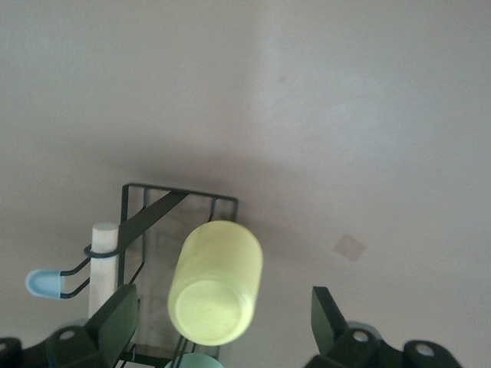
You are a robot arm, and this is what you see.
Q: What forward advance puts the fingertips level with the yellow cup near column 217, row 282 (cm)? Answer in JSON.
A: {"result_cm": 2.1}
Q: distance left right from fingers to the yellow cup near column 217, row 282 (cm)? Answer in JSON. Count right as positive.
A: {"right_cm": -0.8}
